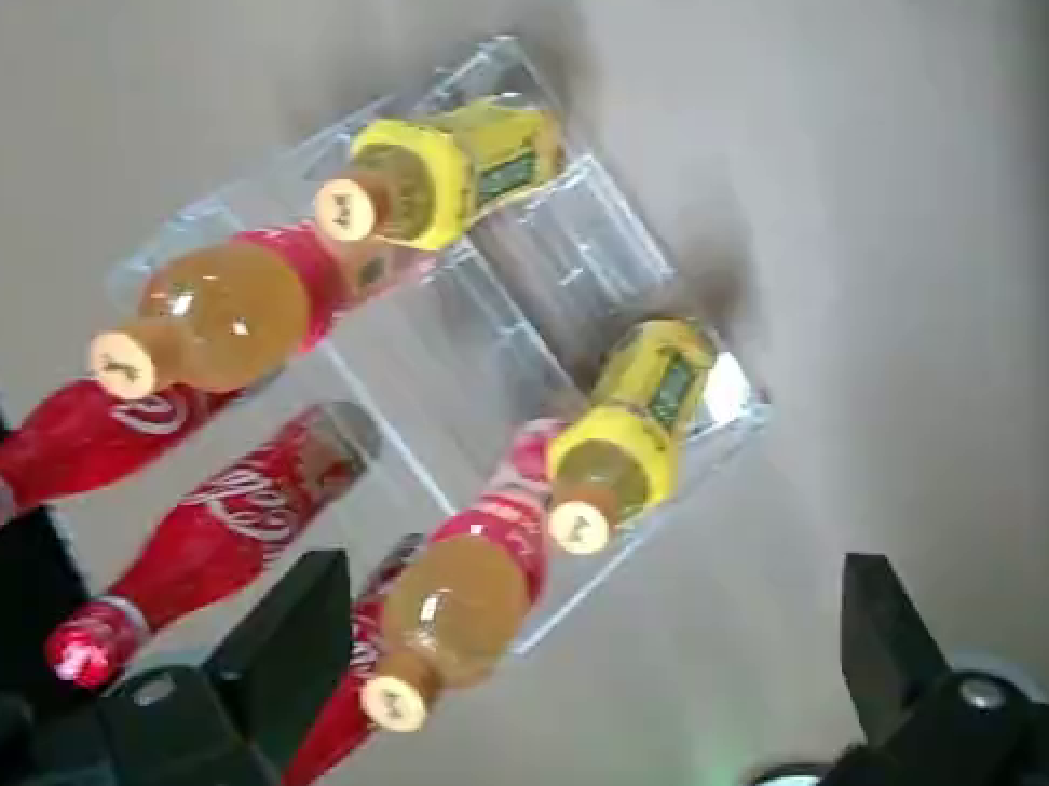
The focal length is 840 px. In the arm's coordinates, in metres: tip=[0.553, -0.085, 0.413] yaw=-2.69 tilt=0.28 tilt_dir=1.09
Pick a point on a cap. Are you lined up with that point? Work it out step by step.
Cap: pixel (132, 359)
Spot straight below the gripper: (787, 192)
Offset right in the image ≈ -0.228 m
Offset up in the image ≈ -0.022 m
Image right, in the arm's axes = (cos(yaw), sin(yaw)) = (cos(-2.69), sin(-2.69)) = (-0.900, -0.436)
Image up, in the arm's axes = (-sin(yaw), cos(yaw)) = (0.436, -0.900)
Move = offset right · image right + offset up · image up = -0.228 · (-0.900, -0.436) + (-0.022) · (0.436, -0.900) = (0.196, 0.119) m
New position = tip + move = (0.553, -0.085) + (0.196, 0.119) = (0.749, 0.034) m
Length of the move = √(0.196² + 0.119²) = 0.229 m
Lined up (within 0.02 m)? 0.229 ≥ 0.02, so no
